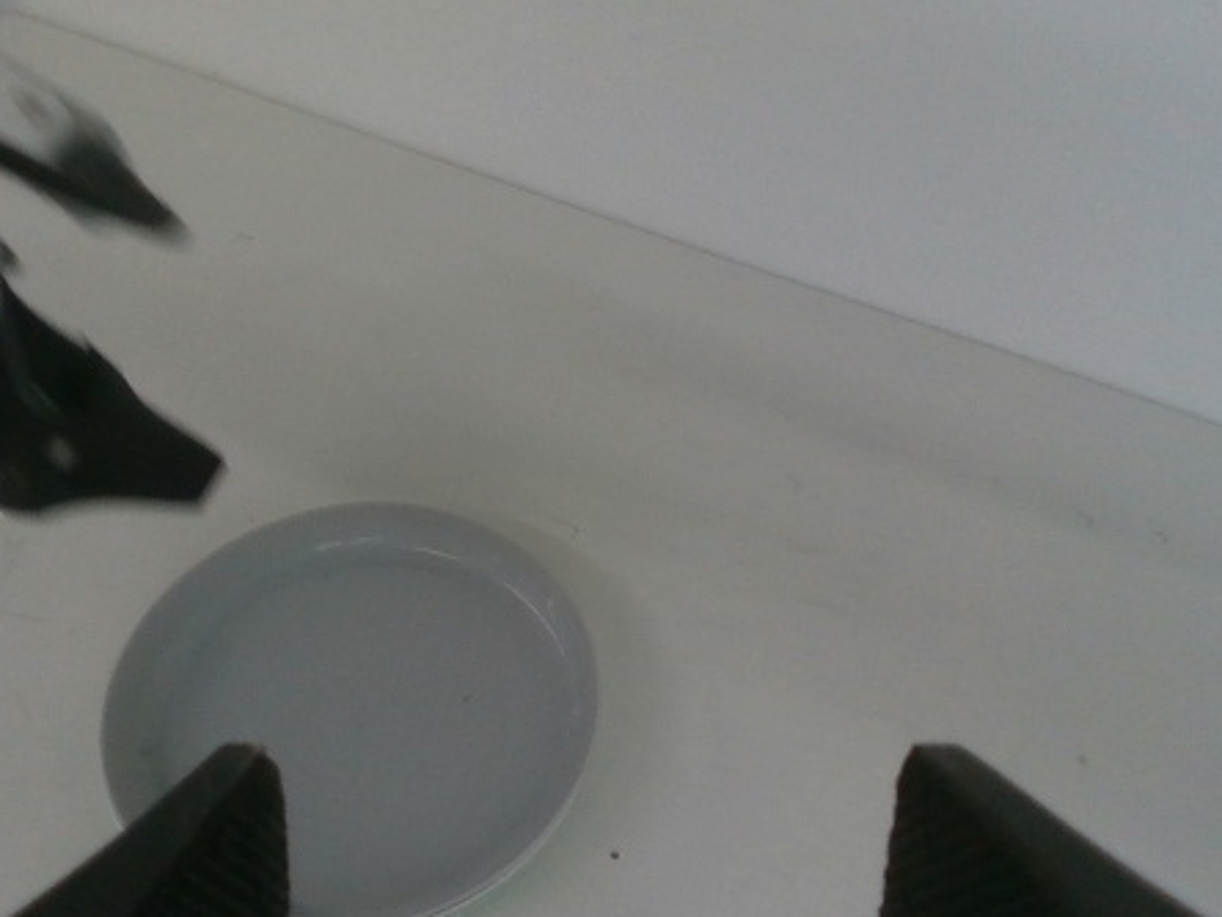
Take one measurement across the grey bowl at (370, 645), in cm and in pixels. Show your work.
True size ≈ 18.5 cm
Edge pixels: (174, 587), (546, 833)
Size in the image = √((546 - 174)² + (833 - 587)²) = 446 px
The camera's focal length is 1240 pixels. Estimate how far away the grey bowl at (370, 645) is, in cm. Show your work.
Depth = focal length · true size / size in the image = 1240 · 18.5 / 446 = 51.4 cm
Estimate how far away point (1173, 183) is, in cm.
54.1
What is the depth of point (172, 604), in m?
0.512
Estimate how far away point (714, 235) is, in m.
0.689
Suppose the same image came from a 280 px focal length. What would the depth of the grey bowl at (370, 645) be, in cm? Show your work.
Depth = focal length · true size / size in the image = 280 · 18.5 / 446 = 11.6 cm
